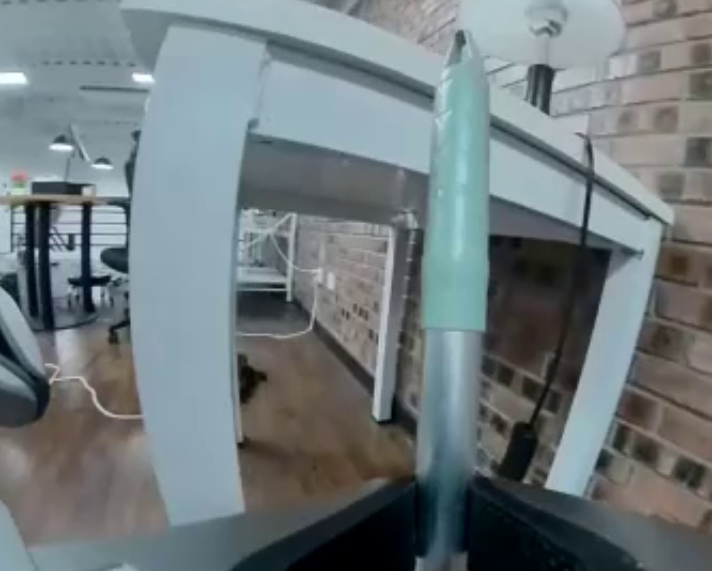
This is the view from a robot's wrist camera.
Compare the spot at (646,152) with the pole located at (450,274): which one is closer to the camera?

the pole located at (450,274)

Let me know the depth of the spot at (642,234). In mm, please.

313 mm

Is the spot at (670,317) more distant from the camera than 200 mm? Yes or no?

yes

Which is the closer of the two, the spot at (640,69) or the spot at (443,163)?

the spot at (443,163)

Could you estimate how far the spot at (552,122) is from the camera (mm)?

212 mm

